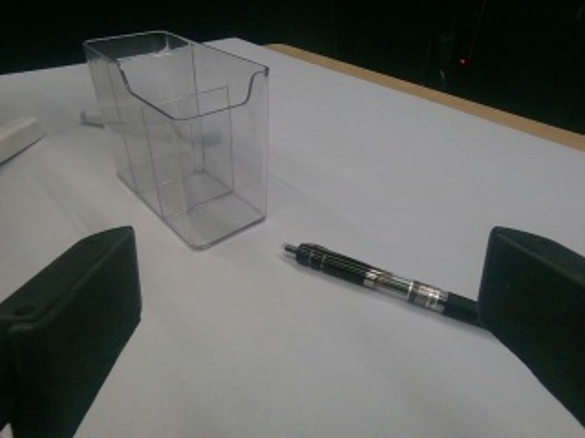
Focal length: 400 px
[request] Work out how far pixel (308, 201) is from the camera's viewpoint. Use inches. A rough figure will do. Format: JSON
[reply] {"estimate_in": 12}
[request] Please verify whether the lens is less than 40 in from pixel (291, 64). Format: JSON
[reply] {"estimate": true}
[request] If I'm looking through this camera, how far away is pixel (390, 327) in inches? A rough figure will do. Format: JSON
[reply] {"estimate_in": 8}
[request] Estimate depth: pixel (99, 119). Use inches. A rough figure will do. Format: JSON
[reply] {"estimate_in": 15}
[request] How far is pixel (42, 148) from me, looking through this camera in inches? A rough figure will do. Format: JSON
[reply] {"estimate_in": 13}
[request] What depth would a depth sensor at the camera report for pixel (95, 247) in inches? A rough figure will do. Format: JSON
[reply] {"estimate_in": 3}
